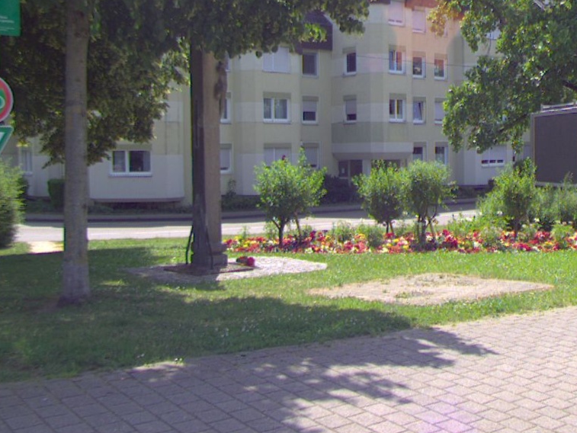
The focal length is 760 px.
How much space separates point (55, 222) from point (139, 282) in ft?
101

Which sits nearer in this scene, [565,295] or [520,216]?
[565,295]

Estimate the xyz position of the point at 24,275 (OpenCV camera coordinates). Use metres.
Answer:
(-3.34, 0.71, 10.25)

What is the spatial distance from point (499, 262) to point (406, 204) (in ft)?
11.9

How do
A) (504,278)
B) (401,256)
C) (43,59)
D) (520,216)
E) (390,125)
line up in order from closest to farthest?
1. (504,278)
2. (401,256)
3. (43,59)
4. (520,216)
5. (390,125)

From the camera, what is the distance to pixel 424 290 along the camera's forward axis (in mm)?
8282

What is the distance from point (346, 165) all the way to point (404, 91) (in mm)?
7872

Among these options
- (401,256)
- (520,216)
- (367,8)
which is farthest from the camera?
(520,216)

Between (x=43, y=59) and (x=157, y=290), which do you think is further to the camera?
(x=43, y=59)

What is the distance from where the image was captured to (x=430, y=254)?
12158mm

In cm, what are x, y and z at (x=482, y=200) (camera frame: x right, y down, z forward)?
(459, -37, 1740)

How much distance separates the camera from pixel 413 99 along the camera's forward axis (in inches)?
1732

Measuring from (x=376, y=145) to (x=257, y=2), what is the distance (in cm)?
3534

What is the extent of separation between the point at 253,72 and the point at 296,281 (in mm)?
32605

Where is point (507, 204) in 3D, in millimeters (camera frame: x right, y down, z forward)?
(4344, -221, 14607)

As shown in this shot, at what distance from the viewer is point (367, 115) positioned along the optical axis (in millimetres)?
42969

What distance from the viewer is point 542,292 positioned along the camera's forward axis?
7599mm

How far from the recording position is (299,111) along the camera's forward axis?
42.9 m

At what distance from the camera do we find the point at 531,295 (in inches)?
293

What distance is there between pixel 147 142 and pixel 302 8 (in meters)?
9.85

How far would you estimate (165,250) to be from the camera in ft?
46.7

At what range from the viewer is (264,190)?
49.1 ft

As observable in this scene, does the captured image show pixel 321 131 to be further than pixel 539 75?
Yes
